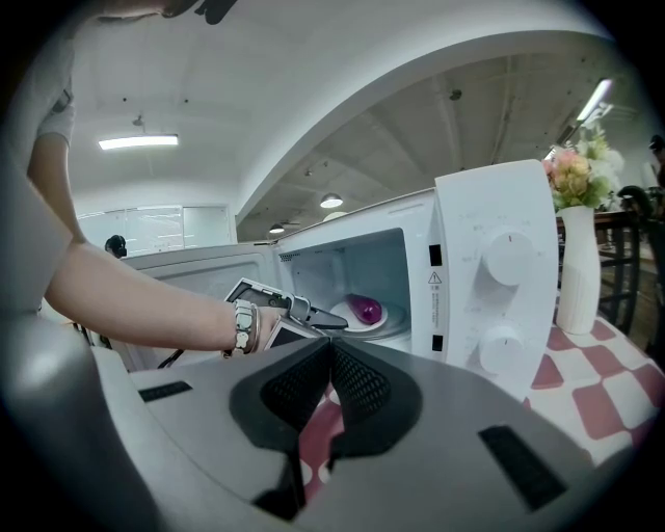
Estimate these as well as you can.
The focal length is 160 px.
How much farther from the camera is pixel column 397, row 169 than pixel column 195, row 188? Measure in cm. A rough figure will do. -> 117cm
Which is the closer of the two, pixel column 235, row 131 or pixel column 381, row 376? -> Pixel column 381, row 376
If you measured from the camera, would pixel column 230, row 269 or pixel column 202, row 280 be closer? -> Pixel column 202, row 280
